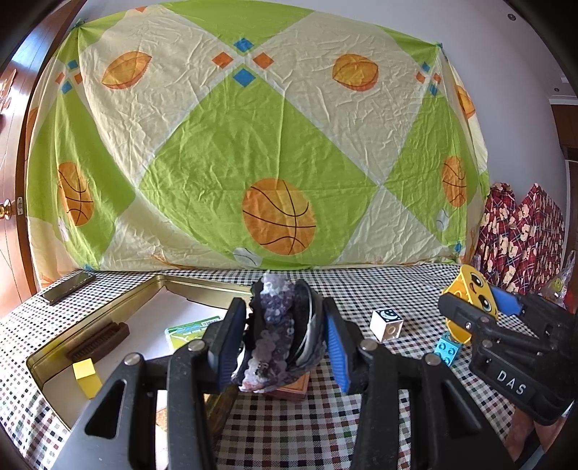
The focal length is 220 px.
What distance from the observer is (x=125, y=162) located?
36.3 cm

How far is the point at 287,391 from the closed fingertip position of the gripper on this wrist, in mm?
105

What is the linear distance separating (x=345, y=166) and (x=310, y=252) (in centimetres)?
20.5

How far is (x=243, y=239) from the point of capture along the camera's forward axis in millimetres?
449

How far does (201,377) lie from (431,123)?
2.349 feet

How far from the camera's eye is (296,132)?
1.348ft

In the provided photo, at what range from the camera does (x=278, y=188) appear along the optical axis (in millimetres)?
434

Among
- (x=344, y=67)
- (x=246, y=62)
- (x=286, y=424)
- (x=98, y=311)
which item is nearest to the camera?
(x=286, y=424)

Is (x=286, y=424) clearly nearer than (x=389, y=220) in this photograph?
Yes

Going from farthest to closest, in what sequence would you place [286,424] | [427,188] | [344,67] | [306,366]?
1. [427,188]
2. [344,67]
3. [286,424]
4. [306,366]

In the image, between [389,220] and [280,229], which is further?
[389,220]

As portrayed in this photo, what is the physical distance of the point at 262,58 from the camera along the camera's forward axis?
353mm

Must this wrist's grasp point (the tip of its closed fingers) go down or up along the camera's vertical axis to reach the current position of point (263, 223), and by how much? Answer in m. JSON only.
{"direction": "up", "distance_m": 0.082}

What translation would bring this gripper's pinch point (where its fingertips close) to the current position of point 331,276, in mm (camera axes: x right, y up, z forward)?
(112, -31, 360)

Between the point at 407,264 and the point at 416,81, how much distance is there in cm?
54.5

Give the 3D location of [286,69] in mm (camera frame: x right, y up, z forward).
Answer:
(9, 388, 370)

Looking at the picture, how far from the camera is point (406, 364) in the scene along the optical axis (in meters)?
0.065

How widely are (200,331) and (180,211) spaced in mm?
282

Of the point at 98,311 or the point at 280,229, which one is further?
the point at 280,229

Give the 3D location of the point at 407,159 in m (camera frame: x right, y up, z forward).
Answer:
(0.318, 0.223, 0.465)

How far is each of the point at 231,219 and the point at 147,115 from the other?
0.302 meters

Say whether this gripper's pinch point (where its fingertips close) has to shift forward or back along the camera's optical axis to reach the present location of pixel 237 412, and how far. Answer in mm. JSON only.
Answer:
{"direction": "forward", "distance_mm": 26}

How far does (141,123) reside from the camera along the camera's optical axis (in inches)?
13.44

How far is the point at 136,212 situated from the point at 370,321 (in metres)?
0.511

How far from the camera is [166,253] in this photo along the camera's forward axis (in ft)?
1.483

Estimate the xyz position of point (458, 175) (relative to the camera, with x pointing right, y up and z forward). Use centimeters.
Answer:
(54.3, 22.1, 49.3)

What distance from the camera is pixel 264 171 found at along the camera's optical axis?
0.420 meters
